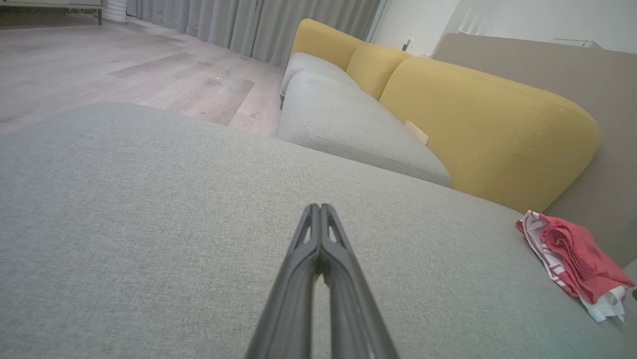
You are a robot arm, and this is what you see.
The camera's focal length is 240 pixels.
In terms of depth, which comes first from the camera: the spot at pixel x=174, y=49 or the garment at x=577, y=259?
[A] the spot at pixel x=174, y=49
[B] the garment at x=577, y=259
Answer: B
